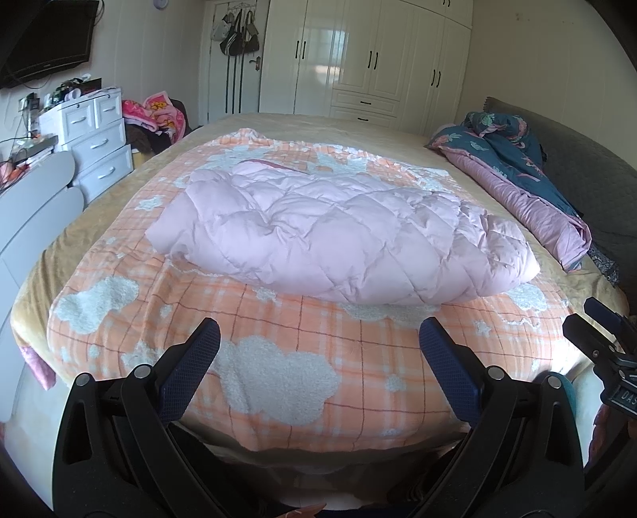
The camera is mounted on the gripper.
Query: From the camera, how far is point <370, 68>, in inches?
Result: 82.5 in
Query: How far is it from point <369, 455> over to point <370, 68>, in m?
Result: 3.008 m
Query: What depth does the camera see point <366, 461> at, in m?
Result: 0.222 m
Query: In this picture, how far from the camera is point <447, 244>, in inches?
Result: 11.6 in
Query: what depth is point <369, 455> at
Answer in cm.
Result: 21.9 cm
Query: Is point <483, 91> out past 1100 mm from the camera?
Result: Yep
